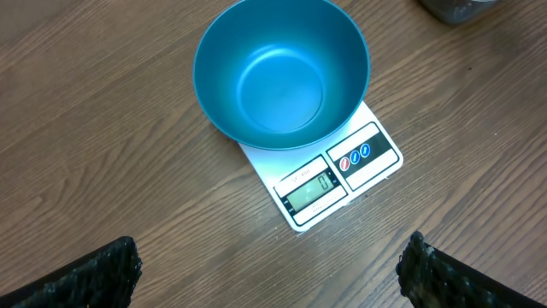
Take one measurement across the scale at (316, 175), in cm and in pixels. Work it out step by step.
Actual size ≈ 15.2 cm
Edge pixels: (268, 190), (378, 120)
Apparent size = sqrt((378 - 268)^2 + (190 - 120)^2) = 130 px
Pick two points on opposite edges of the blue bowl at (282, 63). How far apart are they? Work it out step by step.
Actual size ≈ 16.6 cm
Edge pixels: (193, 74), (369, 74)
Apparent size = 369 - 193 = 176 px
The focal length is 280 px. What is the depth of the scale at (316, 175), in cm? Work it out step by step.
Distance from the camera = focal length * actual size / apparent size = 280 * 15.2 / 130 = 32.7 cm
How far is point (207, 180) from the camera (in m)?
0.34
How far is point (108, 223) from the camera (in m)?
0.34
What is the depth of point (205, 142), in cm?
35.8
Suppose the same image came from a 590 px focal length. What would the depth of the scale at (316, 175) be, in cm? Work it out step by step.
Distance from the camera = focal length * actual size / apparent size = 590 * 15.2 / 130 = 69.0 cm
